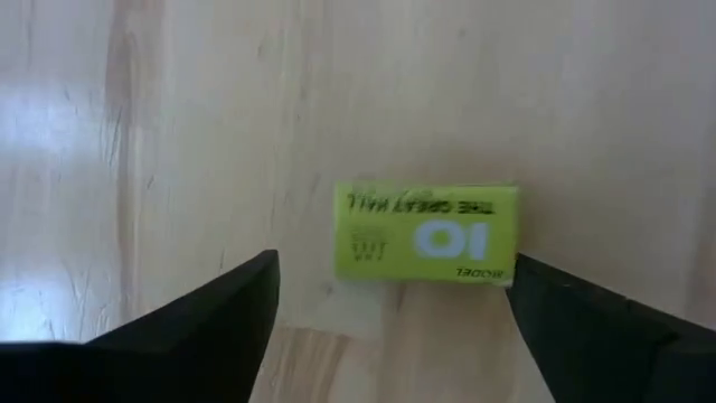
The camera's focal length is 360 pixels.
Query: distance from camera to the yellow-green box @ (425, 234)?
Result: About 105 millimeters from the camera.
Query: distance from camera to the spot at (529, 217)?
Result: About 117 millimeters from the camera.
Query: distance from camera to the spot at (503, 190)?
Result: About 100 millimeters from the camera.
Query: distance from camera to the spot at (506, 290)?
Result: About 108 millimeters from the camera.
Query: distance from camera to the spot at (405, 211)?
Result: About 106 millimeters from the camera.
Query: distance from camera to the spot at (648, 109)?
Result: About 110 millimeters from the camera.
